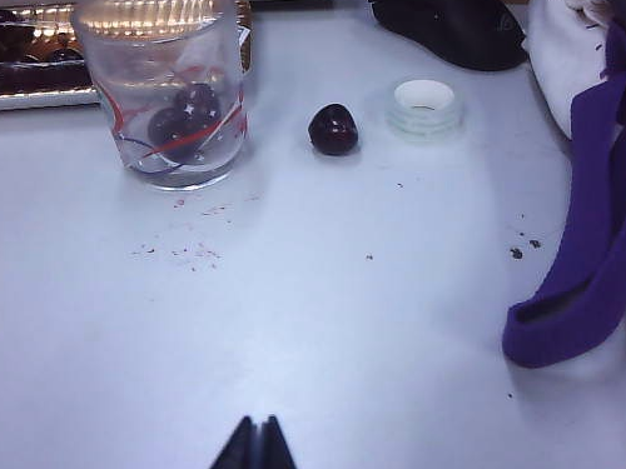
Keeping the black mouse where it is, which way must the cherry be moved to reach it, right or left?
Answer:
right
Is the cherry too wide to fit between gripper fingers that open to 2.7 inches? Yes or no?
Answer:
no
